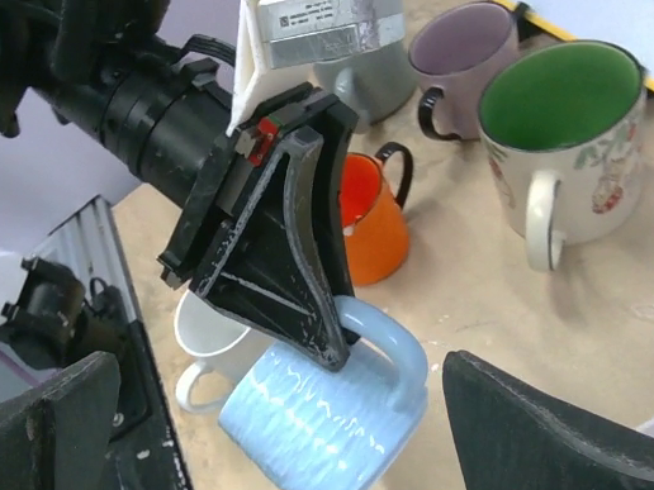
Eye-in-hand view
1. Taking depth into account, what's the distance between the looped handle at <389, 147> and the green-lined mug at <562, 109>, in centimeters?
roughly 13.2 centimetres
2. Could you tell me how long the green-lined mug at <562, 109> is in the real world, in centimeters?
roughly 14.1 centimetres
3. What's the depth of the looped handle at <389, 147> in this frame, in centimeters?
roughly 46.5 centimetres
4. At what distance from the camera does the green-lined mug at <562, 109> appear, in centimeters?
roughly 40.7 centimetres
